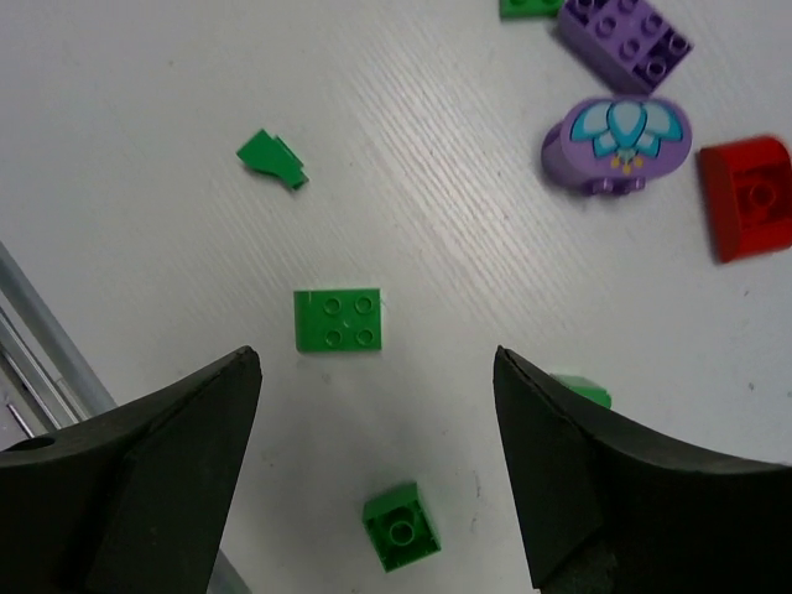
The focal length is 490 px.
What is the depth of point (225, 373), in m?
0.119
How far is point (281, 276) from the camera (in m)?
0.265
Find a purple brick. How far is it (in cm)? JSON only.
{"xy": [623, 37], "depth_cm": 23.8}
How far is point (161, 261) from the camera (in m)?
0.265
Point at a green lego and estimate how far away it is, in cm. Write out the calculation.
Position in the image: (397, 522)
Endpoints: (385, 493), (412, 560)
Size in pixels = sqrt((412 - 385)^2 + (560 - 493)^2) = 72 px
Physical size: about 3.6 cm
Depth = focal length * physical size / size in pixels = 490 * 3.6 / 72 = 24.5 cm
